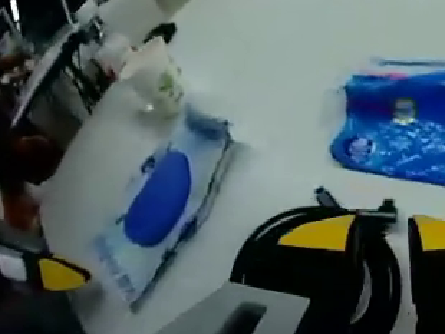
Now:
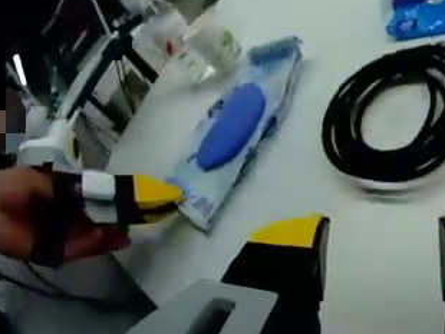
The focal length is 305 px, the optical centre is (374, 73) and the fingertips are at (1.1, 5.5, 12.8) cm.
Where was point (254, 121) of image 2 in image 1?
[178, 208]
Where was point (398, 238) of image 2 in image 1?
out of view
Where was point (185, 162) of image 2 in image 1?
[114, 223]
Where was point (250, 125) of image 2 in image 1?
[174, 210]
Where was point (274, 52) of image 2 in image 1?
[204, 128]
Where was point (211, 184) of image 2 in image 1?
[137, 261]
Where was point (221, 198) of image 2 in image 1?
[143, 286]
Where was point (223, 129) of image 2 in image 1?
[150, 201]
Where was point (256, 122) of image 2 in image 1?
[179, 211]
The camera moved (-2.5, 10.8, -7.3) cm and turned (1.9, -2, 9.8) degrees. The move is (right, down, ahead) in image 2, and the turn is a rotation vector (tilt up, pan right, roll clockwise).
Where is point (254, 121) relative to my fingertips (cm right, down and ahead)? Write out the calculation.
In image 1: (178, 208)
Lens distortion: too large to triangulate
Estimated depth ≈ 27.8 cm
Right of the camera ≈ -11.8 cm
Down from the camera ≈ 4.7 cm
From the fingertips = (right, down, depth) - fingertips = (-11.8, 4.7, 27.8) - (1.1, 5.5, 12.8) = (-12.9, -0.8, 15.0) cm
Between the fingers? no
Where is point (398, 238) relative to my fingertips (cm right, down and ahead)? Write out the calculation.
In image 1: out of view, so can't triangulate
Estimated depth ≈ 15.8 cm
Right of the camera ≈ 1.4 cm
Down from the camera ≈ 9.6 cm
From the fingertips = (right, down, depth) - fingertips = (1.4, 9.6, 15.8) - (1.1, 5.5, 12.8) = (0.3, 4.1, 3.0) cm
Between the fingers? no
